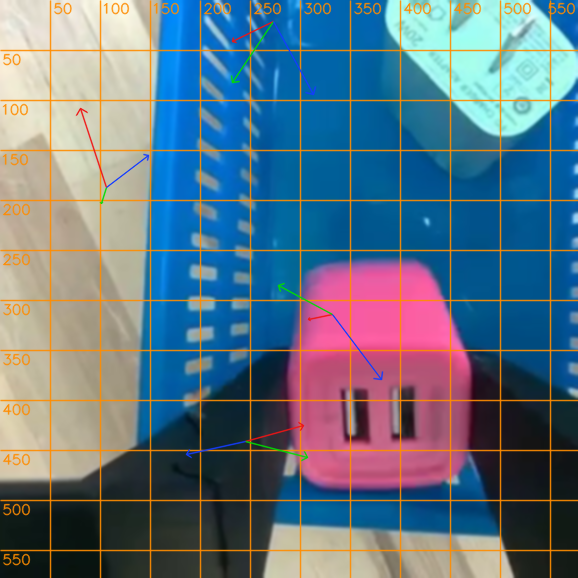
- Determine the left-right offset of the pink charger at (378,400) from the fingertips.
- About 0.003 m left, I think.
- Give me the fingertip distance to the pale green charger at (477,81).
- It measures 0.068 m.
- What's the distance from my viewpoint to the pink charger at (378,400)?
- Somewhere near 0.090 m.
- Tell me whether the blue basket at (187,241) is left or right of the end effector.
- left
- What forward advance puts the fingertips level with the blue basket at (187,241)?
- The blue basket at (187,241) is 0.011 m ahead.
